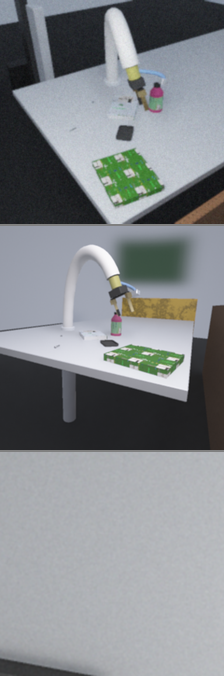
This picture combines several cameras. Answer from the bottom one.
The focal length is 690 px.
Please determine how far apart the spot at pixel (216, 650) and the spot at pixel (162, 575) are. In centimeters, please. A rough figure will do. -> 4
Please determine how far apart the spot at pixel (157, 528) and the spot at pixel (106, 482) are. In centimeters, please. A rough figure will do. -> 2
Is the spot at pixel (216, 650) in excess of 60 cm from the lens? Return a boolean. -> False
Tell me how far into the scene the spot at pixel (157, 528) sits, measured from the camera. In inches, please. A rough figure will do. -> 9
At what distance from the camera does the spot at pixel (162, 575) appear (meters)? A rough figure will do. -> 0.24
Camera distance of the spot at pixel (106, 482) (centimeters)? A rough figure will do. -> 22
